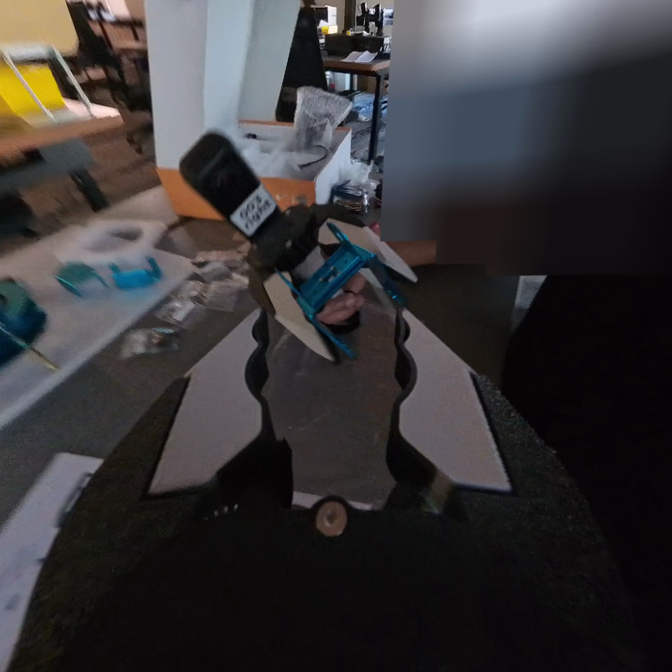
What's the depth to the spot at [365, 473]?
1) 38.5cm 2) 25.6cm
2
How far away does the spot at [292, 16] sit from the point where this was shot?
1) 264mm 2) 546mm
2
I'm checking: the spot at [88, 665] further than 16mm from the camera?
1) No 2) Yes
2
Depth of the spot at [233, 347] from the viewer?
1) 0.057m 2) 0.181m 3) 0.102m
3
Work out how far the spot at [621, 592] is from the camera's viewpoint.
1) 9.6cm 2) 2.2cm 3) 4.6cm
3
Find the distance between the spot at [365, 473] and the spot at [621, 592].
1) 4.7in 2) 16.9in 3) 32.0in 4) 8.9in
4
